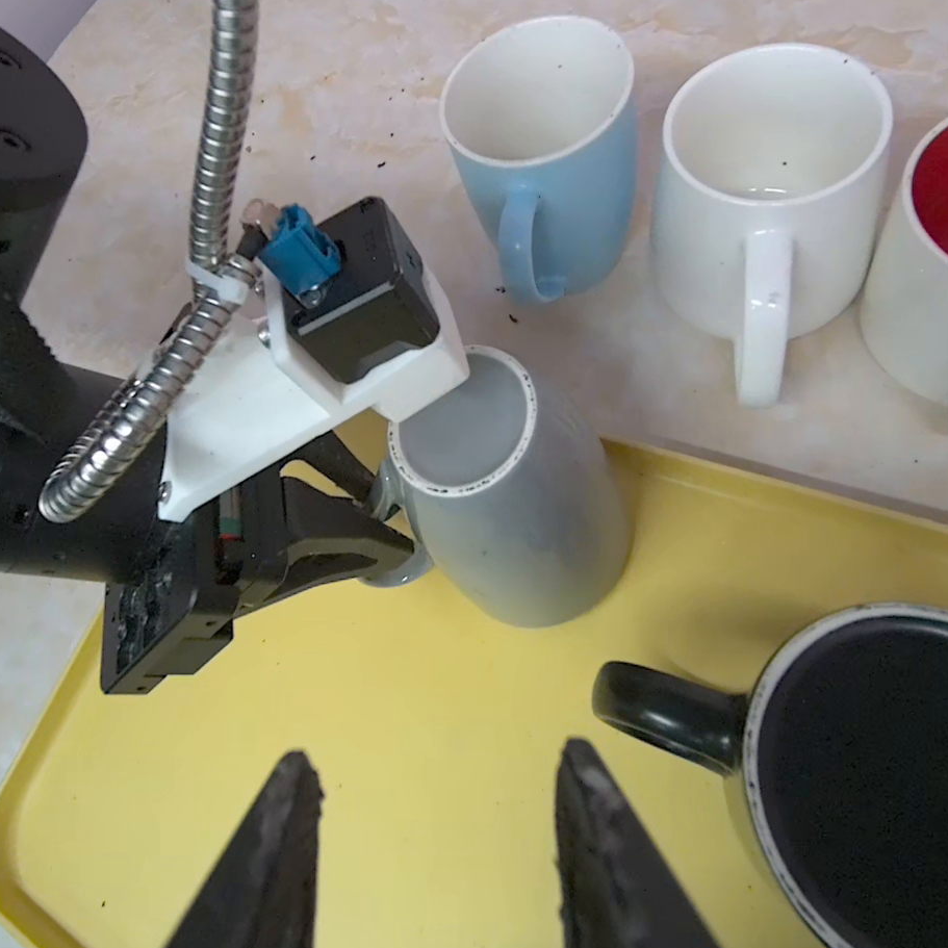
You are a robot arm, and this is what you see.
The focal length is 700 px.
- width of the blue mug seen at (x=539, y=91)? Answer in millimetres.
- 72 millimetres.
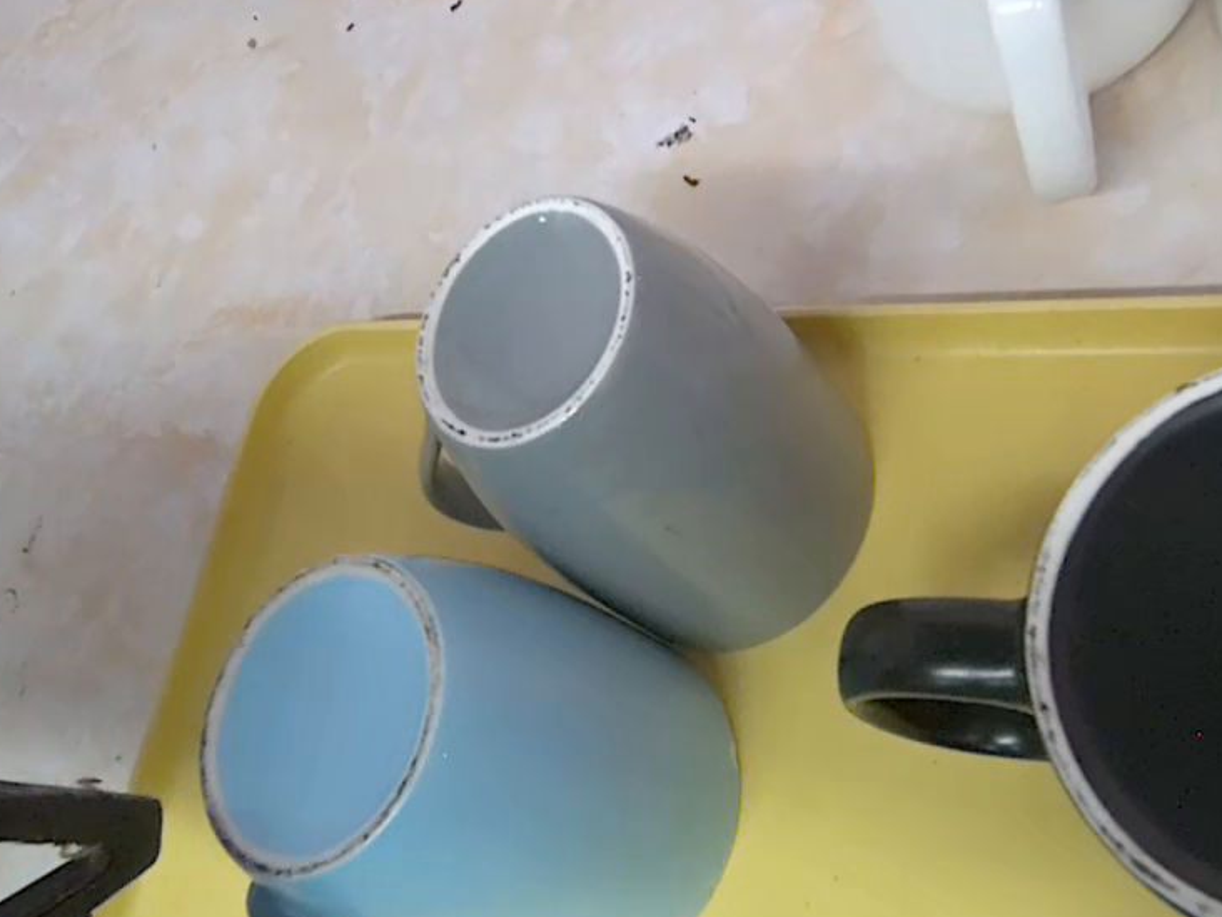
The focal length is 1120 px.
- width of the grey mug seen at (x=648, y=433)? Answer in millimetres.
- 70 millimetres.
